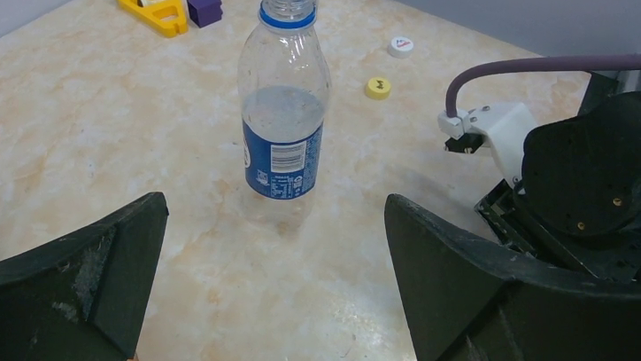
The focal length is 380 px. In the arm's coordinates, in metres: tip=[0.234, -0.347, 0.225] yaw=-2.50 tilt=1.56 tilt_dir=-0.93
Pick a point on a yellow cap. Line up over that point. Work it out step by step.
Yellow cap: pixel (376, 87)
Where the gripper would land: (275, 341)
Gap right in the image ≈ 0.128 m
Gap up in the image ≈ 0.287 m
Image right, in the arm's axes = (cos(yaw), sin(yaw)) = (cos(-2.50), sin(-2.50)) = (-0.801, -0.598)
Image up, in the arm's axes = (-sin(yaw), cos(yaw)) = (0.598, -0.801)
Move = gap right × image right + gap up × image up = 0.128 × (-0.801, -0.598) + 0.287 × (0.598, -0.801) = (0.069, -0.306) m
New position = tip + move = (0.234, -0.347) + (0.069, -0.306) = (0.303, -0.653) m
Distance to move = √(0.069² + (-0.306)²) = 0.314 m
Already lined up (within 0.02 m)? 0.314 ≥ 0.02, so no
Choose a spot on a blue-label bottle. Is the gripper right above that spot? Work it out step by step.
Blue-label bottle: pixel (283, 120)
Where the gripper would land: (275, 341)
Gap right in the image ≈ 0.007 m
Gap up in the image ≈ 0.095 m
Image right, in the arm's axes = (cos(yaw), sin(yaw)) = (cos(-2.50), sin(-2.50)) = (-0.801, -0.598)
Image up, in the arm's axes = (-sin(yaw), cos(yaw)) = (0.598, -0.801)
Move = gap right × image right + gap up × image up = 0.007 × (-0.801, -0.598) + 0.095 × (0.598, -0.801) = (0.051, -0.080) m
New position = tip + move = (0.234, -0.347) + (0.051, -0.080) = (0.285, -0.427) m
Distance to move = √(0.051² + (-0.080)²) = 0.095 m
Lined up (within 0.02 m)? 0.095 ≥ 0.02, so no
